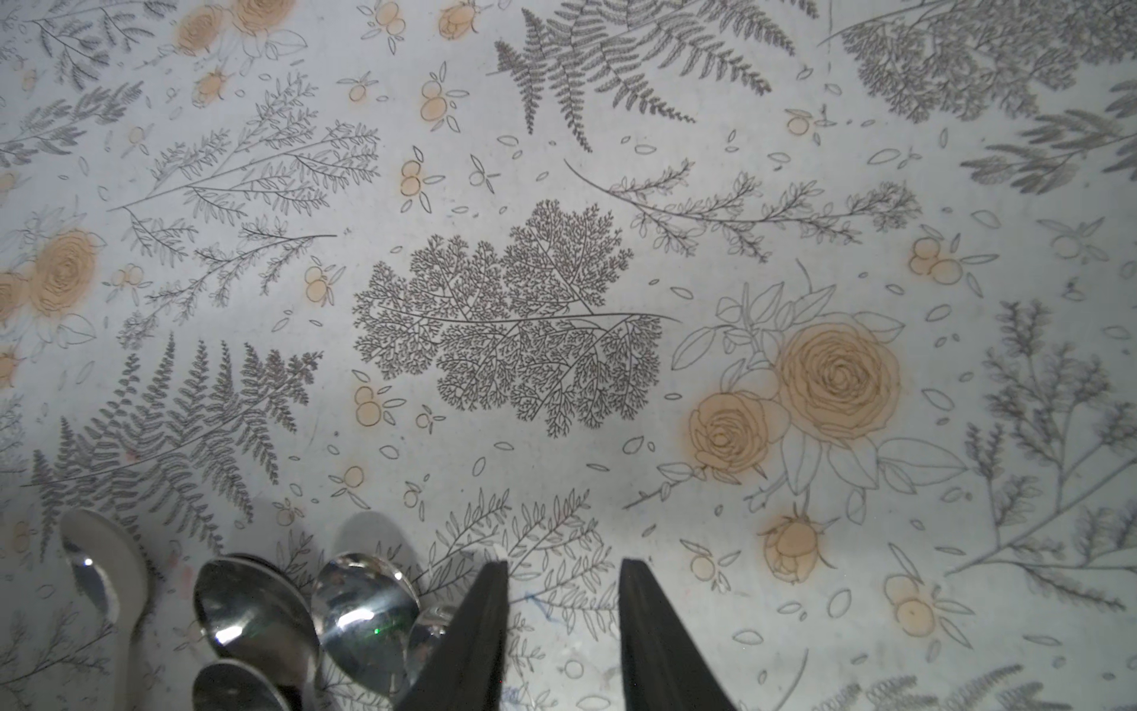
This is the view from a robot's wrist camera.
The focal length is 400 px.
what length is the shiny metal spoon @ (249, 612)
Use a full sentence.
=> The estimated length of the shiny metal spoon @ (249, 612) is 5.2 cm.
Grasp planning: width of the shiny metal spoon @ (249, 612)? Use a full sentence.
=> In reality, the shiny metal spoon @ (249, 612) is 3.3 cm wide.
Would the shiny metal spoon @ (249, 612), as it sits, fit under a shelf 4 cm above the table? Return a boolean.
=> True
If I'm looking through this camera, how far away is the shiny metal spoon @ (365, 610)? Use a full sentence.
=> The range from the camera to the shiny metal spoon @ (365, 610) is 13.7 cm.
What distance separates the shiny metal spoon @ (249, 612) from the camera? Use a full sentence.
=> From the viewpoint of this photo, the shiny metal spoon @ (249, 612) is 14.4 cm away.
